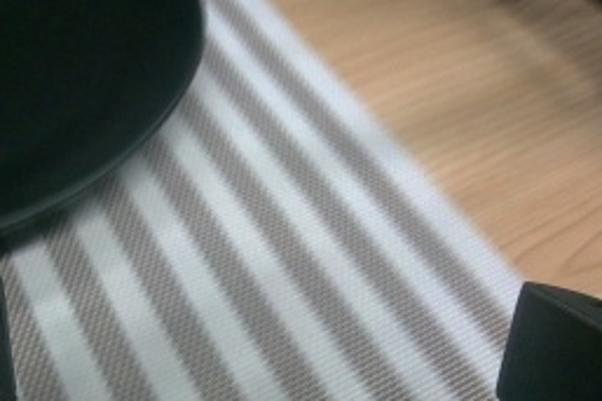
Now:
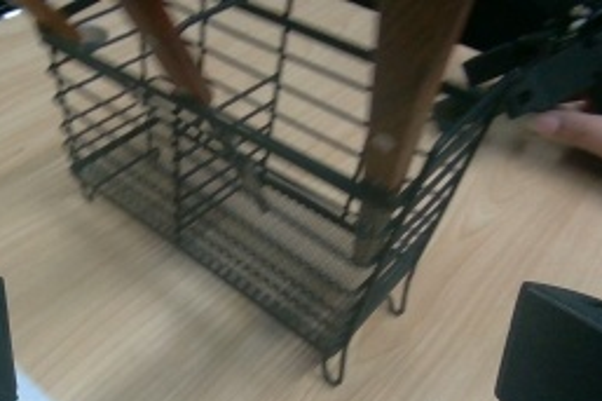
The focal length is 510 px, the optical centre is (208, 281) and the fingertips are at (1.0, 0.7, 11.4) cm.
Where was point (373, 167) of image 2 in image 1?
out of view
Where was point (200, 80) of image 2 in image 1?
out of view
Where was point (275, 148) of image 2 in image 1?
out of view
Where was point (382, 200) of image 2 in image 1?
out of view
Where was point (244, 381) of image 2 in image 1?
[594, 145]
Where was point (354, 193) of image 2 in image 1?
out of view
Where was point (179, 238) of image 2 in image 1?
out of view
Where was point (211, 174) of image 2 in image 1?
out of view
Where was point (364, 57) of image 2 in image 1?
out of view
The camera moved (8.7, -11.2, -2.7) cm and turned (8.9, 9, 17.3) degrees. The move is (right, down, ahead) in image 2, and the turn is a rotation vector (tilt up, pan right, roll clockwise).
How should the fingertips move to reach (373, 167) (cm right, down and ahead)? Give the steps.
Match in image 1: out of view, so can't triangulate
Depth: about 15.9 cm
Right of the camera = (x - centre x) * depth / focal length = (373 - 208) * 15.9 / 510 = 5.1 cm
Down from the camera = (y - centre y) * depth / focal length = (167 - 281) * 15.9 / 510 = -3.6 cm
Offset = (right, down, depth) - fingertips = (5.1, -3.6, 15.9) - (1.0, 0.7, 11.4) = (4.1, -4.3, 4.5) cm
Would the fingertips close on that exact spot? no
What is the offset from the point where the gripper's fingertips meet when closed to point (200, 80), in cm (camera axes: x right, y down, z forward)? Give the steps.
Match in image 1: out of view, so can't triangulate
Depth: about 19.2 cm
Right of the camera = (x - centre x) * depth / focal length = (200 - 208) * 19.2 / 510 = -0.3 cm
Down from the camera = (y - centre y) * depth / focal length = (80 - 281) * 19.2 / 510 = -7.6 cm
Offset = (right, down, depth) - fingertips = (-0.3, -7.6, 19.2) - (1.0, 0.7, 11.4) = (-1.3, -8.3, 7.8) cm
Would the fingertips close on that exact spot? no
